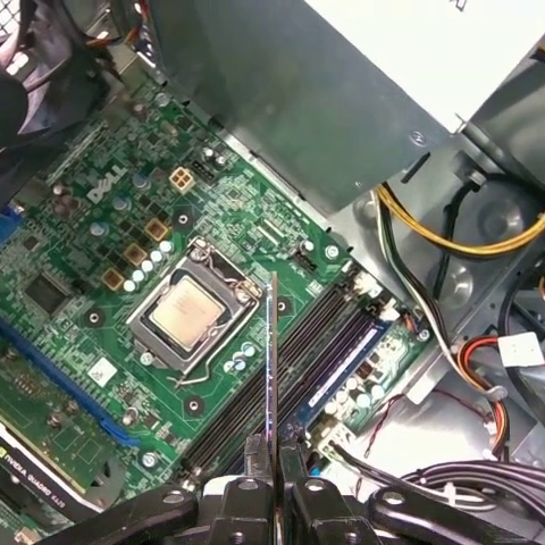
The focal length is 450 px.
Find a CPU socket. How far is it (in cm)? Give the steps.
Pixel: (202, 303)
Endpoints: (153, 360), (233, 265)
Span in pixels = sqrt((233 - 153)^2 + (360 - 265)^2) = 124 px
Physical span ≈ 7.0 cm
Depth = focal length * physical span / span in pixels = 450 * 7.0 / 124 = 25.4 cm
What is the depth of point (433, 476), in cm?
21.6
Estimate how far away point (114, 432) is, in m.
0.242
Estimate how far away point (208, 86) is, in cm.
23.2
